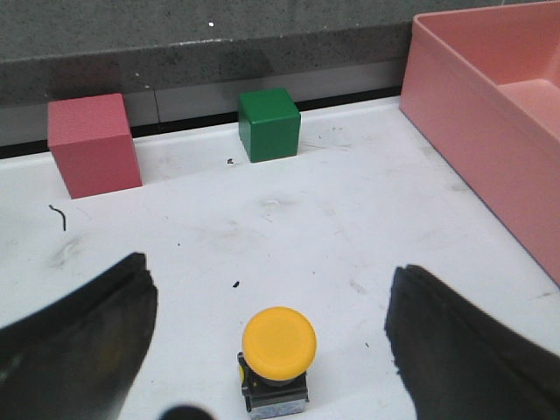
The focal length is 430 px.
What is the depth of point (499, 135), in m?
0.353
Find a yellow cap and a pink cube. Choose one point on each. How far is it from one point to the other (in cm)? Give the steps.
Yellow cap: at (278, 336), depth: about 21.7 cm
Pink cube: at (90, 139), depth: about 33.5 cm
Offset in the image plane: about 18.5 cm
Depth offset = 33.5 - 21.7 = 11.8 cm
Straight-line distance = sqrt(offset in the image plane^2 + depth offset^2) = sqrt(18.5^2 + 11.8^2) = 21.9 cm
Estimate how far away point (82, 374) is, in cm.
7.8
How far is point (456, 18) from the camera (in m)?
0.442
